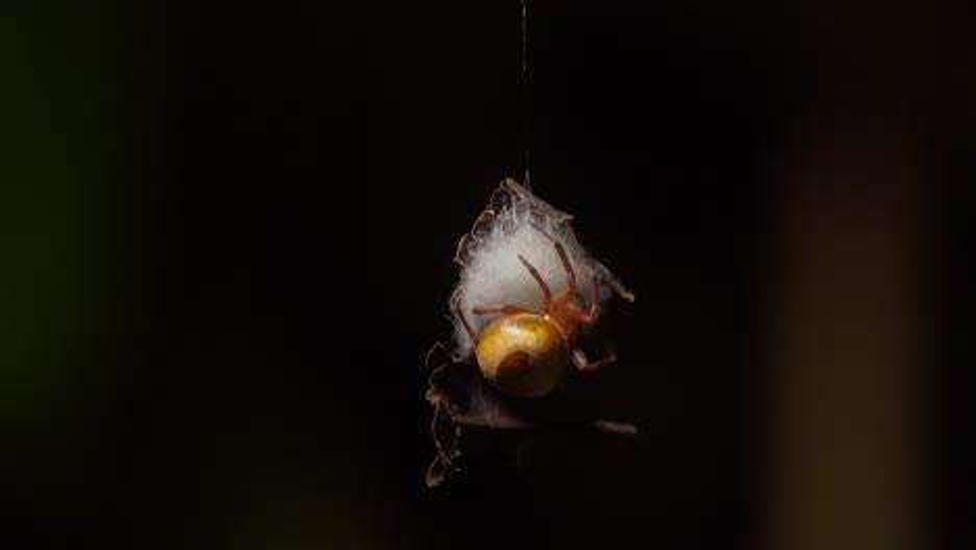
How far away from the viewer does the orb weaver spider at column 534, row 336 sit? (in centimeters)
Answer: 12.0
